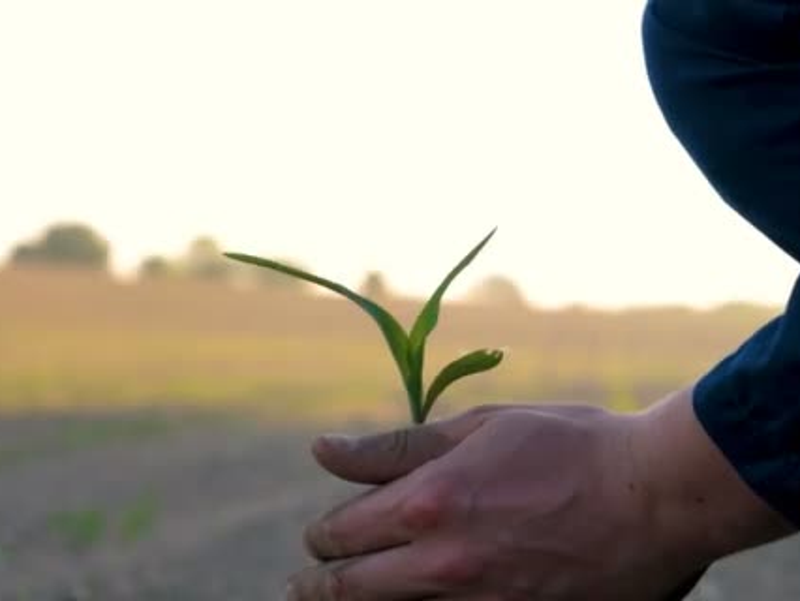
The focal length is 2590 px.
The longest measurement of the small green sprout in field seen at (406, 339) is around 11.0cm.
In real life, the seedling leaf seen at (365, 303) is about 9.0cm long.
